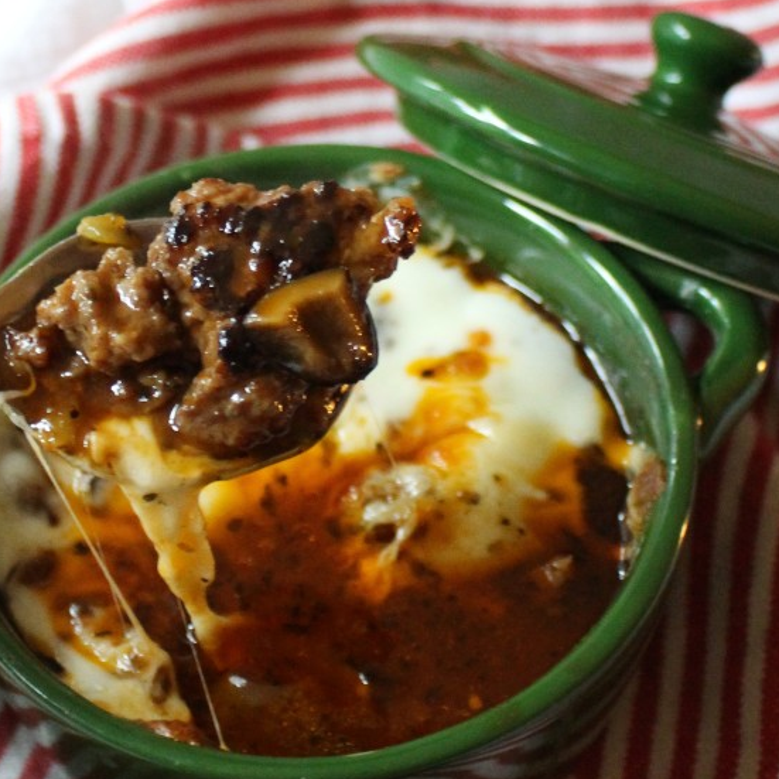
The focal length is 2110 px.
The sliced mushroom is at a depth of 0.29 meters.
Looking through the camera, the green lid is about 0.32 meters away.
